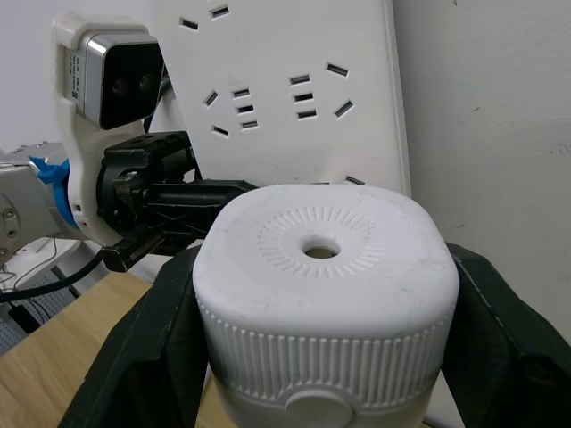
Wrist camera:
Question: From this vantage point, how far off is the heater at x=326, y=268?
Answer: 2.9 inches

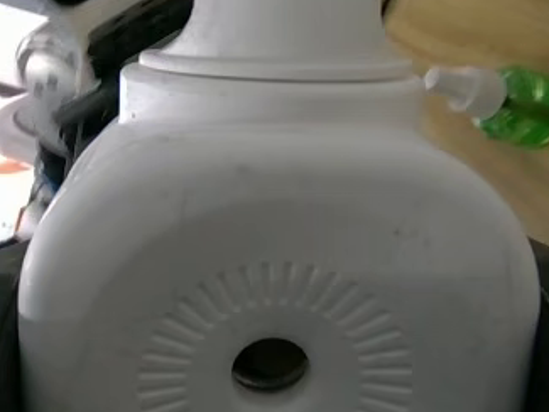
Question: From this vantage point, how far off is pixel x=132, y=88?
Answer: 3.0 inches

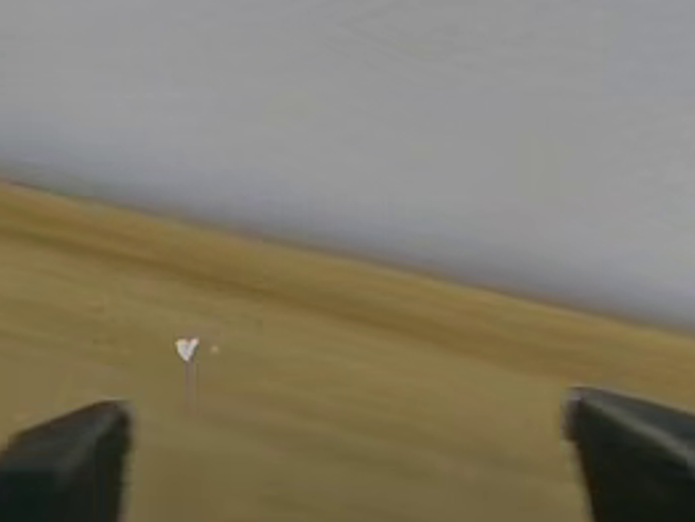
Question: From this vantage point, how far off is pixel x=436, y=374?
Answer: 6.4 inches

